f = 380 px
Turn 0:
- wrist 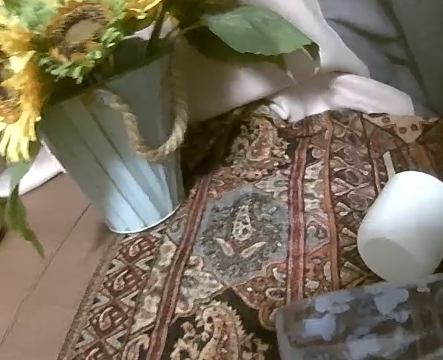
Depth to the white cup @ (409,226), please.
234 millimeters
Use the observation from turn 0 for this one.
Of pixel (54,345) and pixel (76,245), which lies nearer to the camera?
Pixel (54,345)
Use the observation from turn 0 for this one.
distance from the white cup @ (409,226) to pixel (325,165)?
180 millimeters
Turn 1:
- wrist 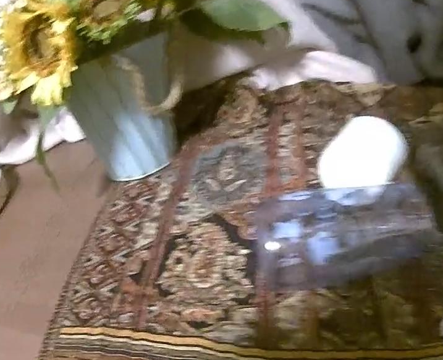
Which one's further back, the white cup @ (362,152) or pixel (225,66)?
Pixel (225,66)
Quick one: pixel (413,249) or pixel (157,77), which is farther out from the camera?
Pixel (157,77)
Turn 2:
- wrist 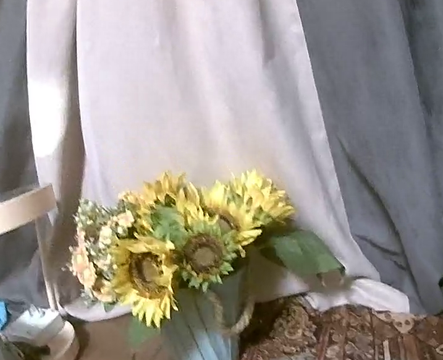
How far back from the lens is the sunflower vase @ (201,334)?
458 millimeters
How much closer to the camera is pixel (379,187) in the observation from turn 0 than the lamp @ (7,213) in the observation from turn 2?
97 millimeters
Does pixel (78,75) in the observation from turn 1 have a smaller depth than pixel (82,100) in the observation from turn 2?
Yes
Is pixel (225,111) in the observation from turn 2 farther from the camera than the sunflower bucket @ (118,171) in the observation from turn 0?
Yes
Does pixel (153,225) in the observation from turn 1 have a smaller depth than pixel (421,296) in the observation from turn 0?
No
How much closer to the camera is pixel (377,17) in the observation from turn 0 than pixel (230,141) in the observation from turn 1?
97 millimeters
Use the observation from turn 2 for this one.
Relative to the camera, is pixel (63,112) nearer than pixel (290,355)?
No
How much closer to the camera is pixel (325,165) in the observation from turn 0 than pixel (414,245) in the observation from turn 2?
66 millimeters
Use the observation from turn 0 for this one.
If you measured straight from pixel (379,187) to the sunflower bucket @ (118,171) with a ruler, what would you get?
251 millimeters
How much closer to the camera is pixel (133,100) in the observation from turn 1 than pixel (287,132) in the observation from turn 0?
78 millimeters
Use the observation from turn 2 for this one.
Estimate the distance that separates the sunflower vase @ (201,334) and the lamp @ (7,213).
309 millimeters
